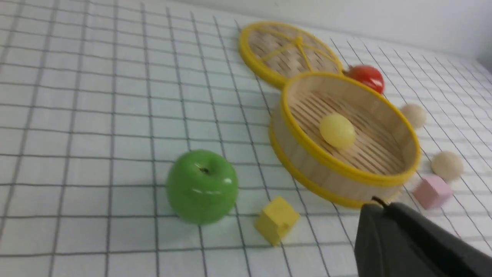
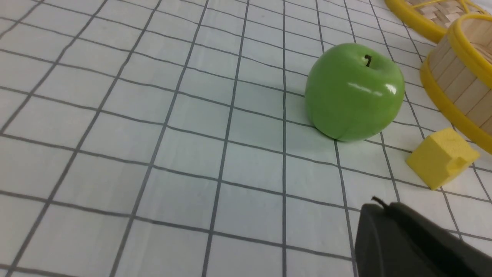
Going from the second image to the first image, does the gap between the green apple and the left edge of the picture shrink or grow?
Shrink
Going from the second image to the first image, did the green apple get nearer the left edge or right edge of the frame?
Left edge
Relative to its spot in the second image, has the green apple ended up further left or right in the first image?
Left
